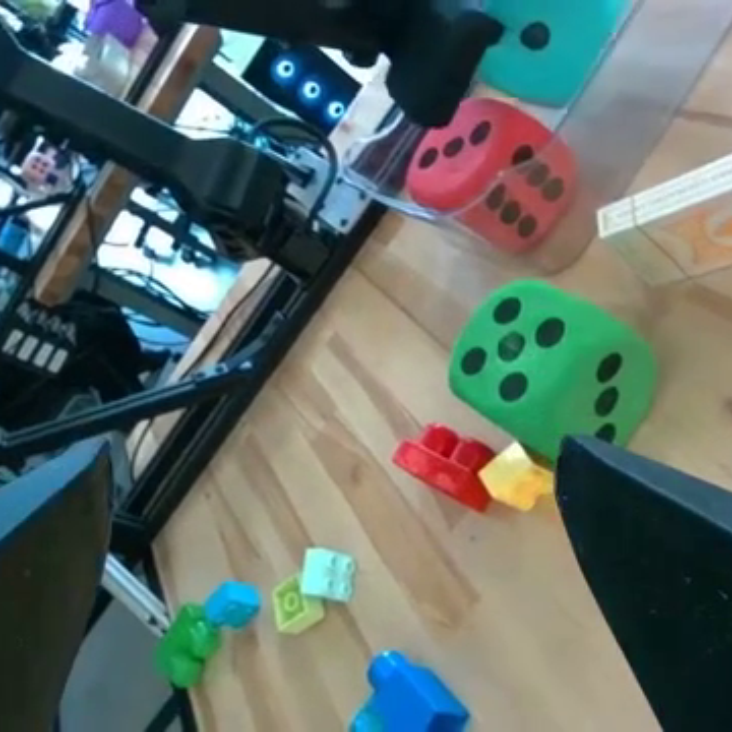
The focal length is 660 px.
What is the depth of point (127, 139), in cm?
53.4
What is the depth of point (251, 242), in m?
0.589
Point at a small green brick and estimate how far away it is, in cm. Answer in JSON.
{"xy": [190, 643], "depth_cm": 57.4}
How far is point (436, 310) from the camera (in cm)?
52.6
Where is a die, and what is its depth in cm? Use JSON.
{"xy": [550, 364], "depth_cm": 33.2}
